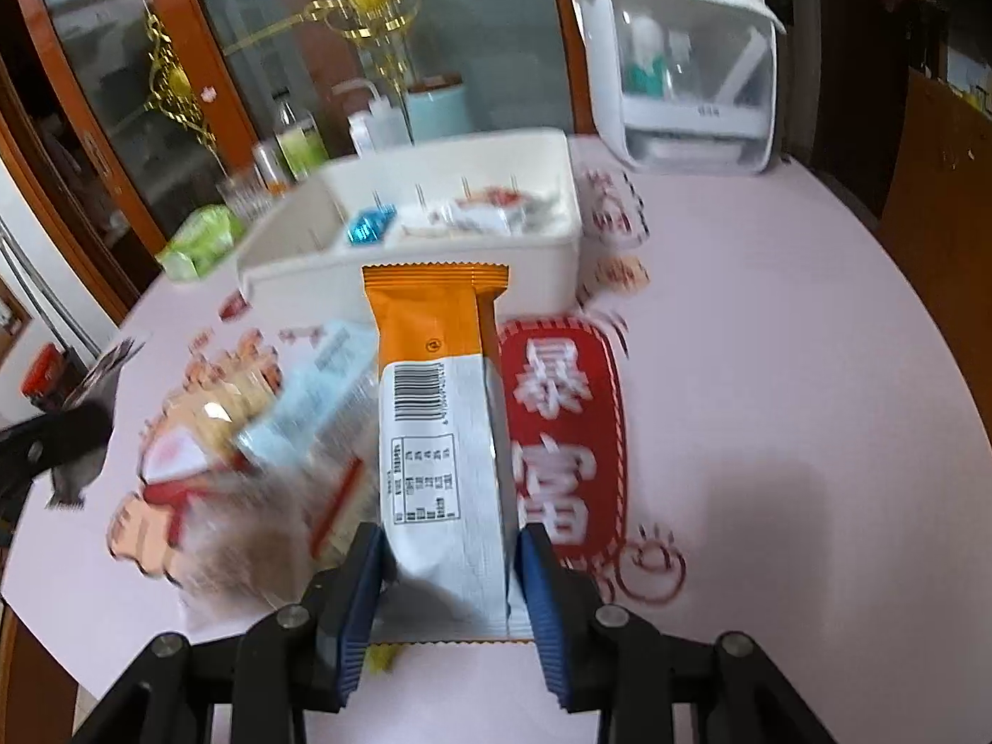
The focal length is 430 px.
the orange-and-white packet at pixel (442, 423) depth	125 mm
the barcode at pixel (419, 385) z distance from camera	130 mm
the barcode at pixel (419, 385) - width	15 mm
